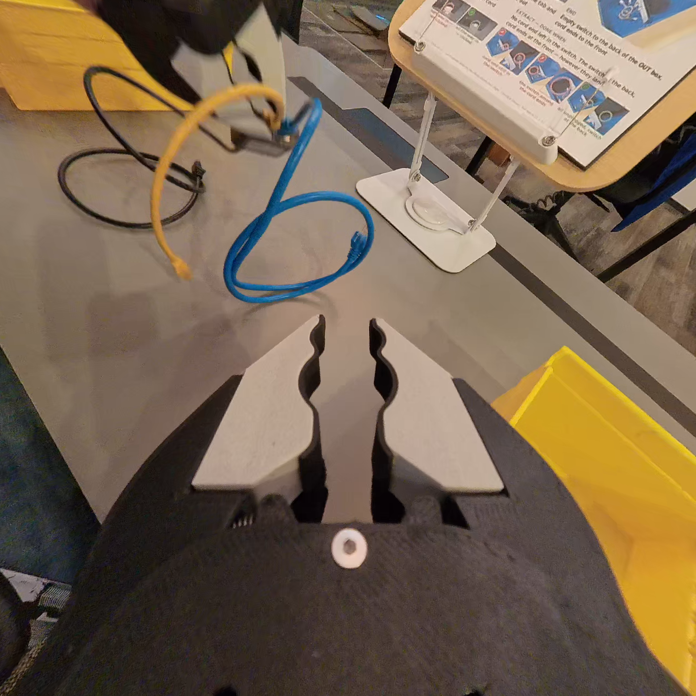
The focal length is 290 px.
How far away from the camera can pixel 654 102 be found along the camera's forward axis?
290mm

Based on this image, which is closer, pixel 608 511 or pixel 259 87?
pixel 259 87

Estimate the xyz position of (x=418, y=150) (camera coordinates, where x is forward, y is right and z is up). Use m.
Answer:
(0.458, 0.110, 0.310)

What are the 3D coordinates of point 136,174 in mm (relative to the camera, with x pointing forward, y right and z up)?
(363, -263, 215)

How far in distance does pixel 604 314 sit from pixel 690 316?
2.533 metres

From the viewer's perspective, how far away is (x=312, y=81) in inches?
25.14

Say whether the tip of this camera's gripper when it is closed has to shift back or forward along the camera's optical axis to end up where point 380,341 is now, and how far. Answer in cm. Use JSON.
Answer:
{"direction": "back", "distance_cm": 3.4}

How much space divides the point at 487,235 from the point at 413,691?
1.905 feet

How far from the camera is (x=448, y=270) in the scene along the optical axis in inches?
17.11

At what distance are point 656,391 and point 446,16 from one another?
0.578m

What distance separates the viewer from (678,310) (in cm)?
205.2

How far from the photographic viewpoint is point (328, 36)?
2831 millimetres

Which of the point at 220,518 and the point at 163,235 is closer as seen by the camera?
the point at 220,518

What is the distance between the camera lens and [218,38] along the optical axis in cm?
11.2

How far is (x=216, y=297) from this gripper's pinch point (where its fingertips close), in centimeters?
21.3

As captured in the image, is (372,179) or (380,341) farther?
(372,179)

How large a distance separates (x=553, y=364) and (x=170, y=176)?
0.497 meters

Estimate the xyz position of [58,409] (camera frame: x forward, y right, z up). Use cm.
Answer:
(22.3, -22.1, -4.7)

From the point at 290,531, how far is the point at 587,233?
120.19 inches

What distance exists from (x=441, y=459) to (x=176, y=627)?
56 mm

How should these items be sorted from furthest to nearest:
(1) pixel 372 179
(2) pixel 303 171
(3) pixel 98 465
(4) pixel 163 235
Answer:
(1) pixel 372 179 > (2) pixel 303 171 > (4) pixel 163 235 > (3) pixel 98 465

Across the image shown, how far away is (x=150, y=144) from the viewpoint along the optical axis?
1.307ft

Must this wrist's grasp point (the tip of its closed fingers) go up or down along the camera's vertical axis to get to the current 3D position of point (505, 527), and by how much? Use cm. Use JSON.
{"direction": "down", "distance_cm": 5.0}

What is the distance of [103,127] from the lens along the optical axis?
15.28 inches

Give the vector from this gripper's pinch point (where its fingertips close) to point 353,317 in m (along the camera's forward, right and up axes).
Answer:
(0.194, 0.006, 0.021)

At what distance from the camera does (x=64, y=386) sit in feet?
0.759

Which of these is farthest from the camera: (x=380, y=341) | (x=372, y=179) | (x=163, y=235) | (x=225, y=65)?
(x=372, y=179)
